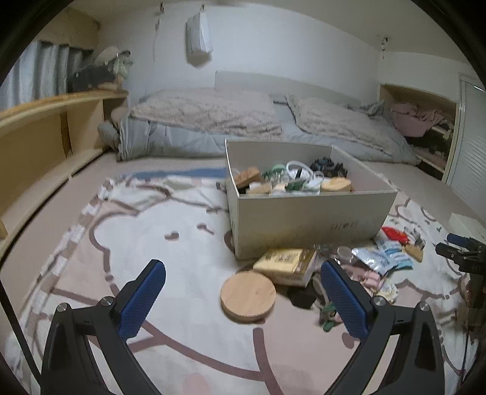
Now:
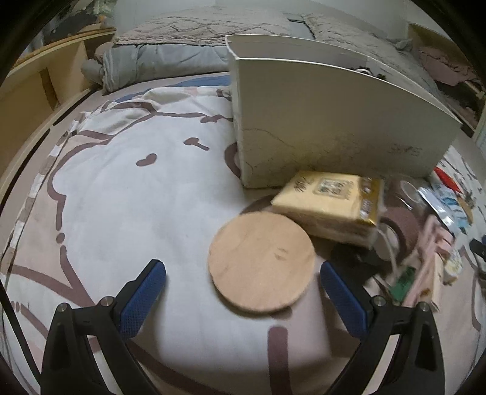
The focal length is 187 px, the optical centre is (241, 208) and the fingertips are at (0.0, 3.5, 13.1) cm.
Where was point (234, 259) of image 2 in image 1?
[234, 294]
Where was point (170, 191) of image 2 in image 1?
[192, 260]
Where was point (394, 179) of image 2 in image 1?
[333, 247]
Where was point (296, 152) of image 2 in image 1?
[268, 238]
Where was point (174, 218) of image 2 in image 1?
[198, 275]
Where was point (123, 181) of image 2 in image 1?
[158, 249]
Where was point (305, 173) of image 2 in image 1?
[272, 249]
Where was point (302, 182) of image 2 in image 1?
[270, 255]
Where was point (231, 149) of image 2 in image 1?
[228, 234]
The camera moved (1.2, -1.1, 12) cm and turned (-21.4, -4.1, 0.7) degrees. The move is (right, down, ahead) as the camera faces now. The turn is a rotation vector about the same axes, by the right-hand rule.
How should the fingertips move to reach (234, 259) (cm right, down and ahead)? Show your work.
Same point in image 1: (234, 294)
Lens distortion: too large to triangulate
Estimated depth ≈ 10.9 cm
Right of the camera = (x − centre x) × depth / focal length = (234 − 241) × 10.9 / 187 = -0.4 cm
Down from the camera = (y − centre y) × depth / focal length = (259 − 208) × 10.9 / 187 = 3.0 cm
From the fingertips = (right, down, depth) − fingertips = (-0.4, 3.0, 10.9) − (0.0, 3.5, 13.1) = (-0.4, -0.5, -2.2) cm
Between the fingers? yes
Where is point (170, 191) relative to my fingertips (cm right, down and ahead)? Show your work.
Same point in image 1: (192, 260)
Lens distortion: small
Without the rotation = (192, 260) rotated by (21.4, 4.1, -0.7) degrees = (208, 189)
Shift in x = 208 − 170 = 38 px
Pixels from centre = 208 − 241 = -33 px
Depth = (focal length × move right − pixels from centre × move ahead) / shift = (187 × 1.2 − (-33) × 12) / 38 = (224.4 − (-396)) / 38 = 620.4 / 38 = 16.3 cm
Right of the camera ≈ -6.5 cm
Down from the camera ≈ -1.6 cm
From the fingertips = (right, down, depth) − fingertips = (-6.5, -1.6, 16.3) − (0.0, 3.5, 13.1) = (-6.5, -5.1, 3.2) cm
Between the fingers? no
